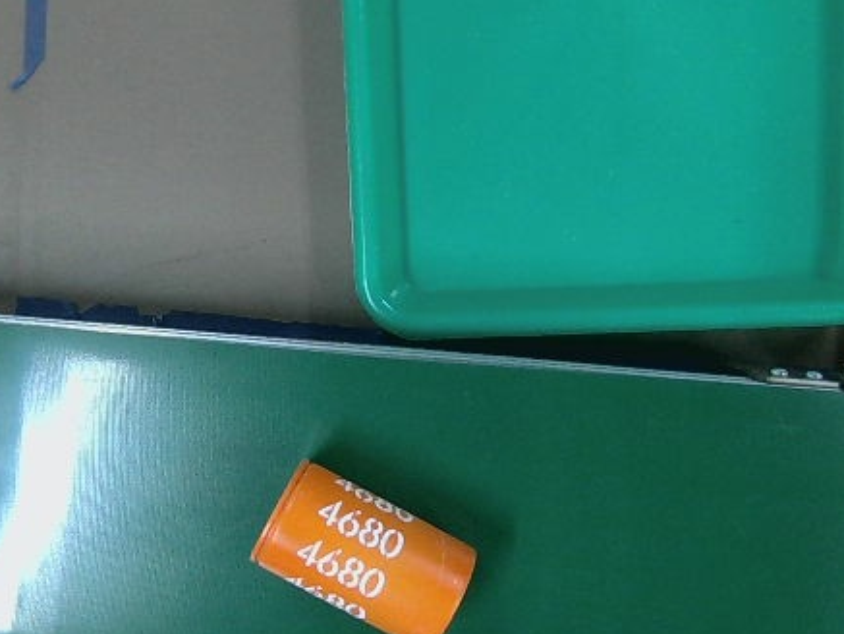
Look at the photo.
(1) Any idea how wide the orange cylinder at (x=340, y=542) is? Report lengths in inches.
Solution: Somewhere near 1.9 inches.
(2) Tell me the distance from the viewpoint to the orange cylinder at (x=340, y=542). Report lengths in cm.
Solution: 36.4 centimetres from the camera.
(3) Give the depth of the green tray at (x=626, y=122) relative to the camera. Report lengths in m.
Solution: The camera is 0.421 metres from the green tray at (x=626, y=122).
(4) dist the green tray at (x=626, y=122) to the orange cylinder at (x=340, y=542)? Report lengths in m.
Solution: Approximately 0.233 metres.
